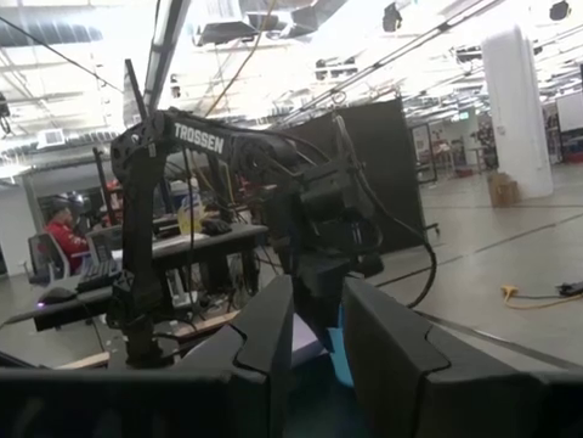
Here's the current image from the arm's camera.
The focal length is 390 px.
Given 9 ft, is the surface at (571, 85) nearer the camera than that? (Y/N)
N
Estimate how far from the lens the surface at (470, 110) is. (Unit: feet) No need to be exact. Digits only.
18
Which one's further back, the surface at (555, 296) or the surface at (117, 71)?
surface at (117, 71)
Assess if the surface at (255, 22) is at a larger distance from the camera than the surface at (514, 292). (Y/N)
Y
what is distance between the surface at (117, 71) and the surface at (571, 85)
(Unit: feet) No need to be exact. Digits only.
17
